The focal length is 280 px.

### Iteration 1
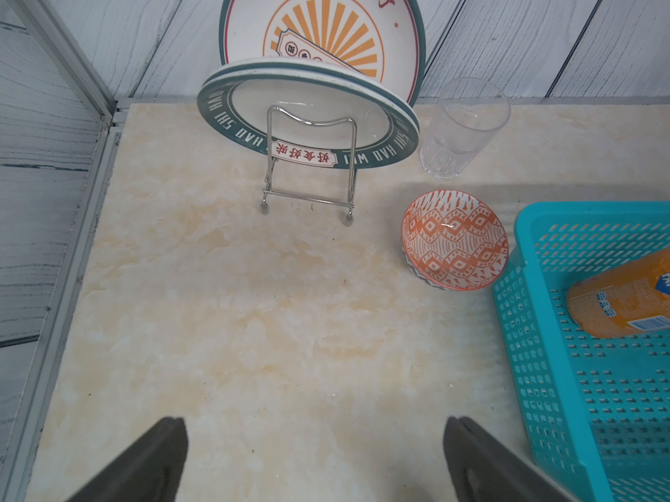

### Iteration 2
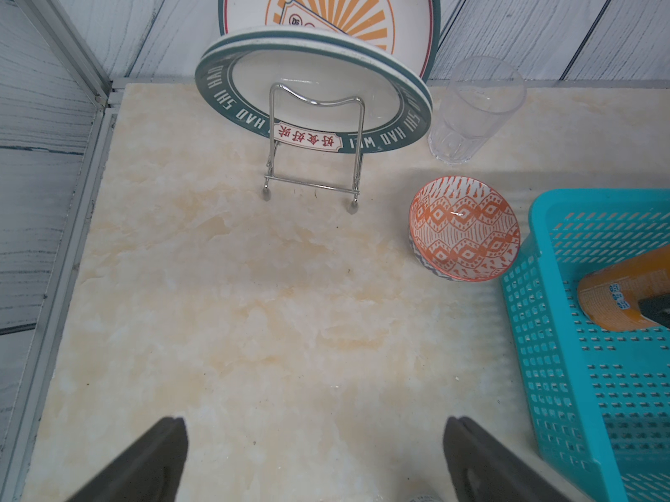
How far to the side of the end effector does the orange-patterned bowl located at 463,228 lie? Right: 18.7 centimetres.
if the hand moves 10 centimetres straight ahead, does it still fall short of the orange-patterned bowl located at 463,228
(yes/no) Yes.
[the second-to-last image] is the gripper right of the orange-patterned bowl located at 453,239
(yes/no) No.
